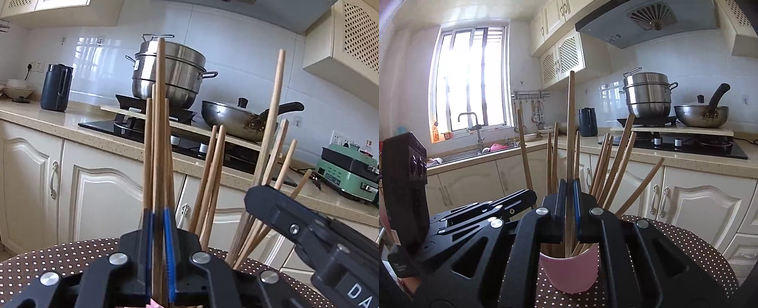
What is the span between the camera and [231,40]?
3.467 ft

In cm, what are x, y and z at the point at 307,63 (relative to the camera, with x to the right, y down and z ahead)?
(63.3, -46.8, 97.3)

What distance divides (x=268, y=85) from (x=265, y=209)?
1105mm

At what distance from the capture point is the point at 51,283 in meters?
0.055

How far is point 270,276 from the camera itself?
0.222 ft

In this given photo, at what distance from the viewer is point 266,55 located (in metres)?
1.051

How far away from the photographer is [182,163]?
0.593 meters

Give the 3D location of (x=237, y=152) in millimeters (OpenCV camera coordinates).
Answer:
(180, -4, 816)

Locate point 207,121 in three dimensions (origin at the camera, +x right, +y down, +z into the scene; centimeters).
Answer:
(7.0, -11.9, 81.8)

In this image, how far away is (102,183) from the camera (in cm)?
63.8

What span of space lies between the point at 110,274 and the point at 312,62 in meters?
1.170

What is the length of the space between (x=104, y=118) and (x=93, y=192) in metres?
0.436

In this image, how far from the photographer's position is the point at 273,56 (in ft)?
3.437

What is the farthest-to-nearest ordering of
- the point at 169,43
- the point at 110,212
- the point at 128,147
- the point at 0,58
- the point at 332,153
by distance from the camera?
the point at 0,58
the point at 332,153
the point at 169,43
the point at 110,212
the point at 128,147

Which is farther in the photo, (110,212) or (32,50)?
(32,50)

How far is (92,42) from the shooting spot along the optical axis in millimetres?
1123

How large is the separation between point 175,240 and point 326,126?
4.215ft

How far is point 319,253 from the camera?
8.2 cm

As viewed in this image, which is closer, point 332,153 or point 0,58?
point 332,153

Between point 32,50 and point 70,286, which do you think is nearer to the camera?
point 70,286

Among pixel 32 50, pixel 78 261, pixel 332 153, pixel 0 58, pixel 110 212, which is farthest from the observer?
pixel 32 50

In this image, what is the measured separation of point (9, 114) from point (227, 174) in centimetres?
80.8
